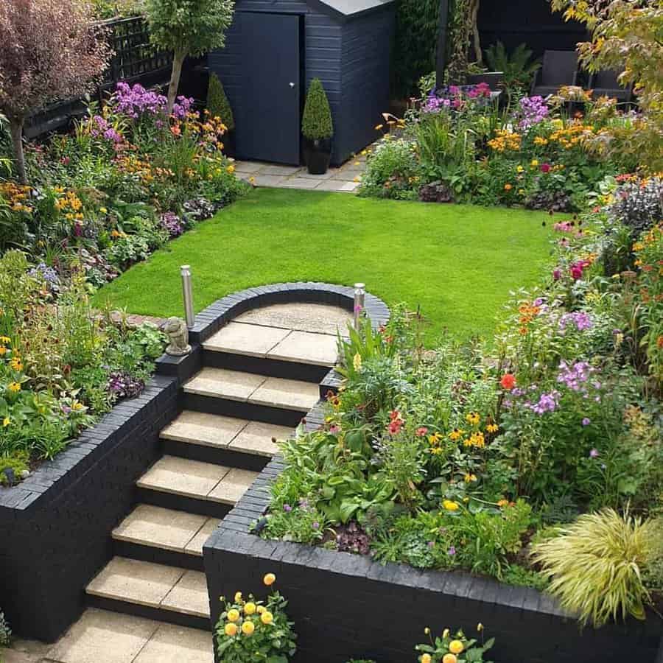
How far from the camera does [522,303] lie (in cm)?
571

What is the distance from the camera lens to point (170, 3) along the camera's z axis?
9.52 meters

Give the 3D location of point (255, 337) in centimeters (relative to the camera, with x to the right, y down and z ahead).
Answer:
(-62, 5, 661)

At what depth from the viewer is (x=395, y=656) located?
425 centimetres

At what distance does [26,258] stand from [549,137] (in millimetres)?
6048

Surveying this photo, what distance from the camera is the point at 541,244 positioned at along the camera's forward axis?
332 inches

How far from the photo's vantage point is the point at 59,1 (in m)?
7.76

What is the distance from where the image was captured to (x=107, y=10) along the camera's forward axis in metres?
11.0

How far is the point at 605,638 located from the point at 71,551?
3.21m

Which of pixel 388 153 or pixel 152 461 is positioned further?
pixel 388 153

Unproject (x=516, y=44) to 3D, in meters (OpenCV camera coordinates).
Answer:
(3.59, -5.58, 15.87)

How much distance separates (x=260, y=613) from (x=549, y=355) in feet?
7.52

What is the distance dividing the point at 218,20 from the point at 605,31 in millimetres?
6116

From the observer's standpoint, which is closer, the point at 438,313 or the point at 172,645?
the point at 172,645

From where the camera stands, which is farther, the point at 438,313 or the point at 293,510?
the point at 438,313

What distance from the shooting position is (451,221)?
9.24 meters

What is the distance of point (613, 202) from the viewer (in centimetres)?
723

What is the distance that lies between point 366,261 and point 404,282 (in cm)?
65

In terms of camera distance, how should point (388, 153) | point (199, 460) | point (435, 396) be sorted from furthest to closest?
1. point (388, 153)
2. point (199, 460)
3. point (435, 396)

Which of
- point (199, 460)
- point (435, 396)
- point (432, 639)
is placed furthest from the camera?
point (199, 460)

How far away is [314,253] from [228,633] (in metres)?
4.82

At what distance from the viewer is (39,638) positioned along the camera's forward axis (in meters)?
5.09

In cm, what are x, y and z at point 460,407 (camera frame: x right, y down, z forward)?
(77, 45, 490)
